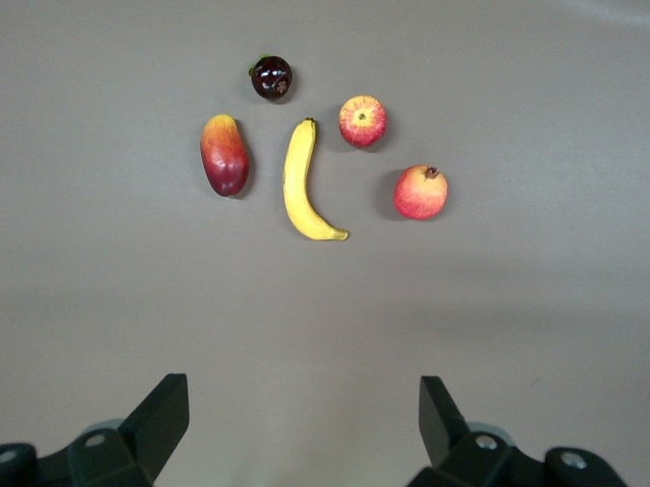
In this photo, of the surface at 548,448 and the surface at 359,118, the one closer to the camera is the surface at 359,118.
The actual distance between the apple seen at 363,121 and the surface at 283,456 is close to 57.0 centimeters.
The camera sees the apple seen at 363,121 at a depth of 55.0 centimeters.
From the lens, the fruits seen at 299,193 is about 59.1 centimeters away.
From the fruits seen at 299,193 to the surface at 168,95 it is 26.7 centimeters.
In this image, the depth of the surface at 283,456 is roughly 68.2 centimeters.
